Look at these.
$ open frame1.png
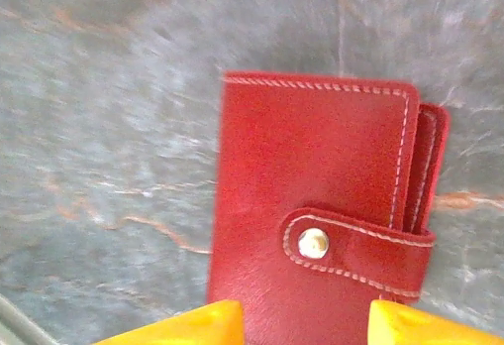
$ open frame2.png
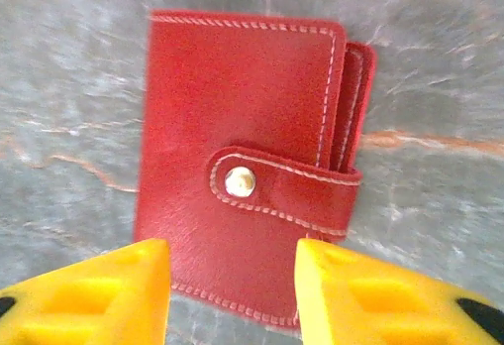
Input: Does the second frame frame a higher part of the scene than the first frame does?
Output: no
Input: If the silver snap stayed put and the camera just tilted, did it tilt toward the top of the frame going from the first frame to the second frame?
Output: no
